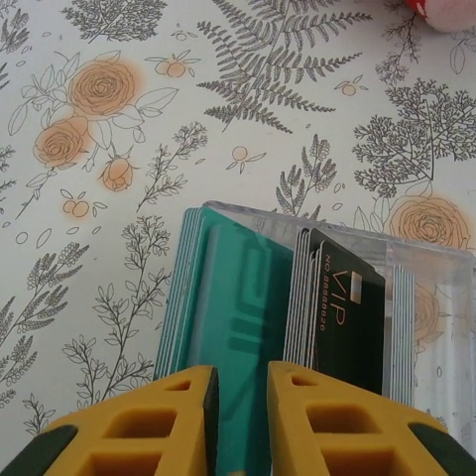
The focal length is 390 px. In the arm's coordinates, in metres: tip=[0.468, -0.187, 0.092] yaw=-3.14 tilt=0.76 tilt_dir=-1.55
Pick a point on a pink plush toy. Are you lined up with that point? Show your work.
Pink plush toy: at (446, 15)
Where the gripper would land if lowered straight down: (243, 379)
Error right in the image ≈ 0.104 m
Error up in the image ≈ 0.170 m
Image right, in the arm's axes = (cos(yaw), sin(yaw)) = (cos(-3.14), sin(-3.14)) = (-1.000, -0.002)
Image up, in the arm's axes = (-sin(yaw), cos(yaw)) = (0.002, -1.000)
Move = error right × image right + error up × image up = 0.104 × (-1.000, -0.002) + 0.170 × (0.002, -1.000) = (-0.104, -0.170) m
Goal = tip + move = (0.468, -0.187) + (-0.104, -0.170) = (0.364, -0.357) m
Length of the move = √((-0.104)² + (-0.170)²) = 0.199 m
Lined up (within 0.02 m)? 0.199 ≥ 0.02, so no
